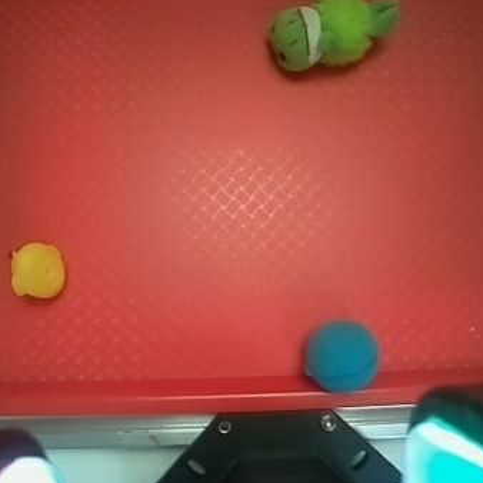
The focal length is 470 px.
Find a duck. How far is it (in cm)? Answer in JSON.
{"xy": [39, 272], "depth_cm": 26.8}
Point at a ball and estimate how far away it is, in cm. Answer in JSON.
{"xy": [343, 355], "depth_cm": 26.0}
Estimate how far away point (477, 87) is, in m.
0.298
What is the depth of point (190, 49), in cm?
29.9
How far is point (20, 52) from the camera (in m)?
0.294
